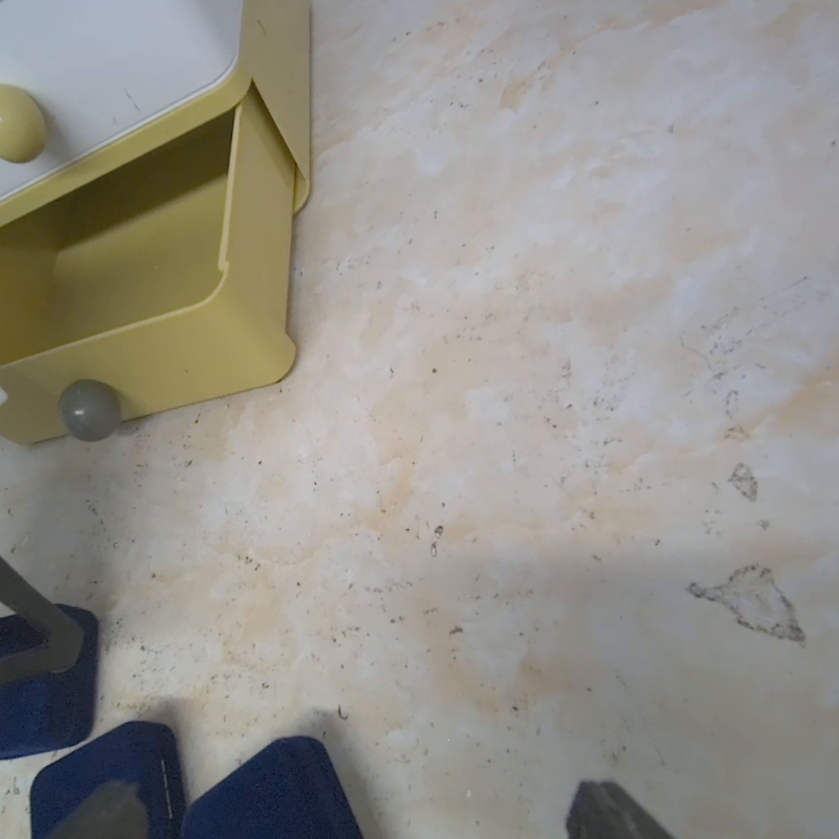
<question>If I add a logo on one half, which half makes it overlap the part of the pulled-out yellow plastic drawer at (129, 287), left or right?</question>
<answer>left</answer>
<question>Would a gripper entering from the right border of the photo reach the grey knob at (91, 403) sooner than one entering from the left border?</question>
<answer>no</answer>
